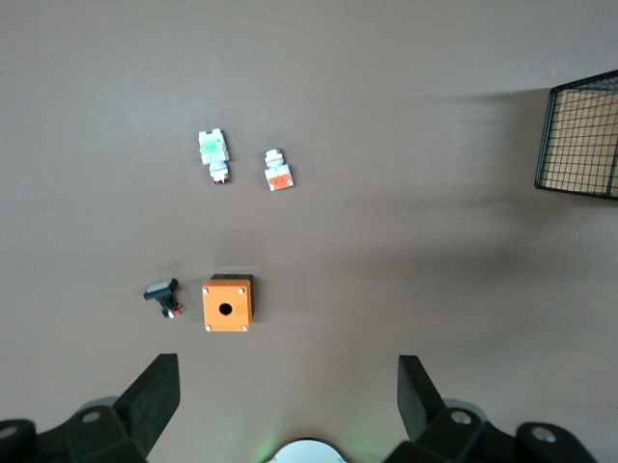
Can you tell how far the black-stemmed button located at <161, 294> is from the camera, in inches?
About 24.6 inches.
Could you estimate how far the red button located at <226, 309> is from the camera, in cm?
It's about 61.0 centimetres away.
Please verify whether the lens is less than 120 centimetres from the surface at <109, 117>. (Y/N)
Y
